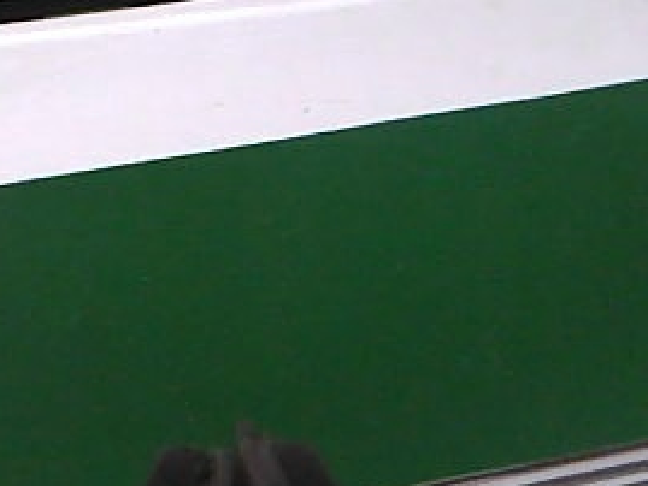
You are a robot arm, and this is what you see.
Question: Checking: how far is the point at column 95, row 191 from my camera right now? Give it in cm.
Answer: around 40.8 centimeters

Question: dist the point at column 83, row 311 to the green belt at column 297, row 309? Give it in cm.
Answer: around 6.9 centimeters

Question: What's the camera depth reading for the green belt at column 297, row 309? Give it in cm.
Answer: around 37.7 centimeters

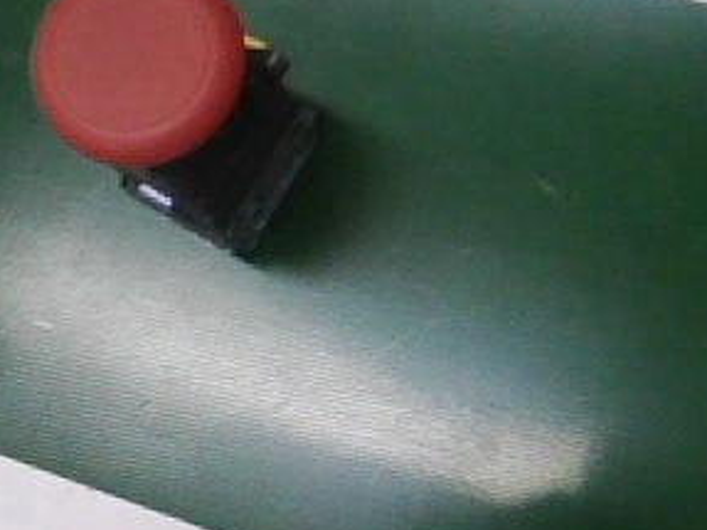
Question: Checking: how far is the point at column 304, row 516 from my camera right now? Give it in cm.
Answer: around 26.3 centimeters

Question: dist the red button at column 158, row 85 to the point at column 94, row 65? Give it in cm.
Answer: around 1.0 centimeters

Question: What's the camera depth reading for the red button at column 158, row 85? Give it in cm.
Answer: around 18.1 centimeters

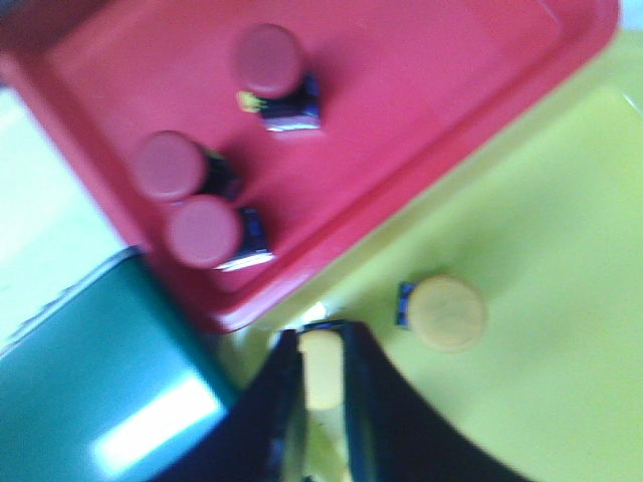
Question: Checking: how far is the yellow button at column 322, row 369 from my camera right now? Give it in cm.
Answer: around 24.2 centimeters

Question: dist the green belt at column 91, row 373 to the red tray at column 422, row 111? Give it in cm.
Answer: around 24.8 centimeters

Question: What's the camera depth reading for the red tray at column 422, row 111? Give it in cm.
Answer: around 32.5 centimeters

